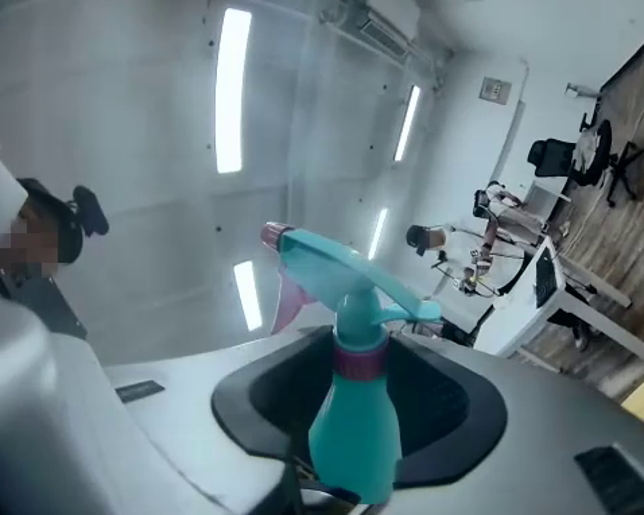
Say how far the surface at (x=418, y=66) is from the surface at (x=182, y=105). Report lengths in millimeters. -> about 4318 mm
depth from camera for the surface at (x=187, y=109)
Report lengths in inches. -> about 76.2 in
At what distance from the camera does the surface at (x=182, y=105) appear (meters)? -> about 1.869 m
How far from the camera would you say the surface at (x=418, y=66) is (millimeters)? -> about 2799 mm
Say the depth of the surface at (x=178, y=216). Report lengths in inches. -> about 105.6 in
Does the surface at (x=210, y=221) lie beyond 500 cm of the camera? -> no
